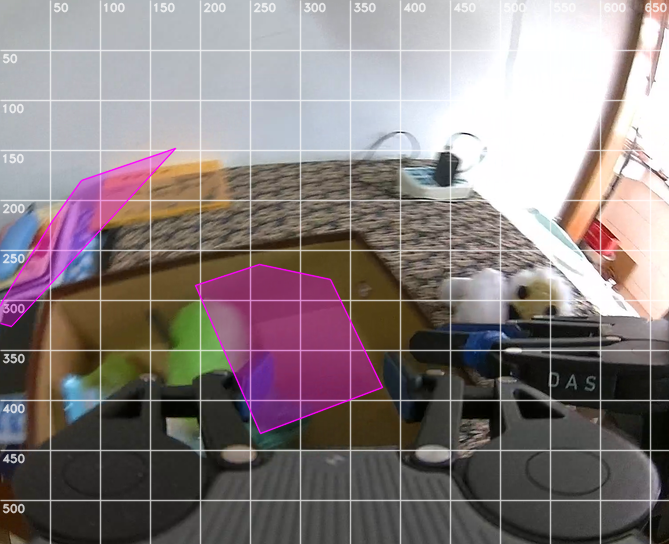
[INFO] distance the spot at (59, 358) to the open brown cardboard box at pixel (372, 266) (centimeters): 31.7
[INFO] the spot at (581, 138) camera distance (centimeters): 105.5
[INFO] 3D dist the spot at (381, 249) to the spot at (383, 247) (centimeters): 0.6
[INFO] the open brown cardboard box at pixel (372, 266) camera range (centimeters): 33.4
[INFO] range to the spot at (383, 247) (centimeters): 51.9
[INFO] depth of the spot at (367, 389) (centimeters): 32.6
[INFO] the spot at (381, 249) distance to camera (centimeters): 51.6
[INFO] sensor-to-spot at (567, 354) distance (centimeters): 10.6
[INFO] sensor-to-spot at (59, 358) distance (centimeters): 20.8
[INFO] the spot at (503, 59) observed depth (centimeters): 70.5
